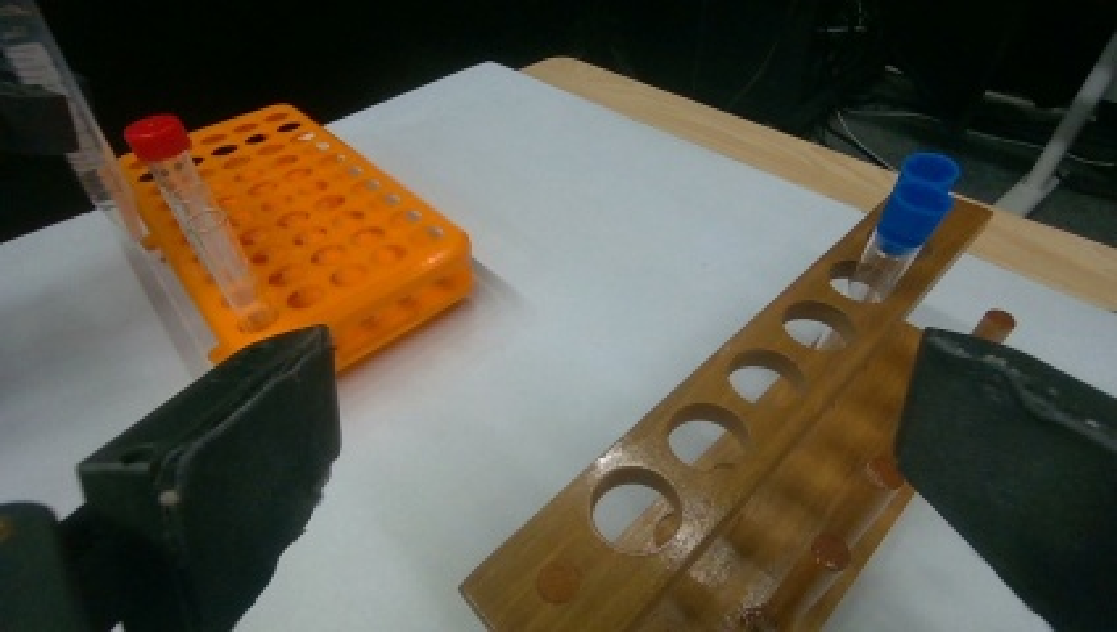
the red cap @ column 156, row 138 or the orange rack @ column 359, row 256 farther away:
The orange rack.
